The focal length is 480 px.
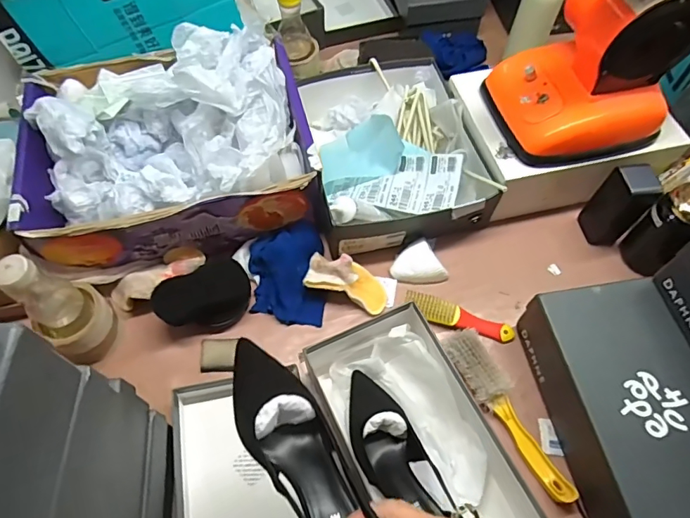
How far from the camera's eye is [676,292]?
1.933ft

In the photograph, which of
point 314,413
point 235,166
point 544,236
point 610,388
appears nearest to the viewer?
point 314,413

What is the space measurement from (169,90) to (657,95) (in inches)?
26.18

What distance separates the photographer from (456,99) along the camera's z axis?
0.763 m

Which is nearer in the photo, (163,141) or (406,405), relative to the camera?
(406,405)

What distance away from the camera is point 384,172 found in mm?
774

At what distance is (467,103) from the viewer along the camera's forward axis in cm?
75.2

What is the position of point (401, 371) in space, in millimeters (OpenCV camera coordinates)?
(73, 146, 628)

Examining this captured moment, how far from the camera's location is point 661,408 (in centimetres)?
54.5

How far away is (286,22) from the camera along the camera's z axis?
0.811 metres

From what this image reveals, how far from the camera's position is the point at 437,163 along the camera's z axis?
0.744 m

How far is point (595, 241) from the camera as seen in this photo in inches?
29.76

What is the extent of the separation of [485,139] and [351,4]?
0.584 meters

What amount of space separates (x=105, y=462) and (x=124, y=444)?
0.040m

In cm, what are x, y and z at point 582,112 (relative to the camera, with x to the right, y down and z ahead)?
(32.1, -19.7, 66.0)

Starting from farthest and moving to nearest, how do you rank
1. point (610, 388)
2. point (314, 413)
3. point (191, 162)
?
point (191, 162)
point (610, 388)
point (314, 413)

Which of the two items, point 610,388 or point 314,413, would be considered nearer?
point 314,413

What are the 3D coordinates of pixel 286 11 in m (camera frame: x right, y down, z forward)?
(-0.097, -0.409, 0.791)

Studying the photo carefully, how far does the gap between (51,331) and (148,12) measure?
0.483 metres

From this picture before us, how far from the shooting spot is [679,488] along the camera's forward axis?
506 mm

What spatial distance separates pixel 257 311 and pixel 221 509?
258 millimetres

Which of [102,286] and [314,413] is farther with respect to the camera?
[102,286]

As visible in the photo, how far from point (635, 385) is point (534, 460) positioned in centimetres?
14.9
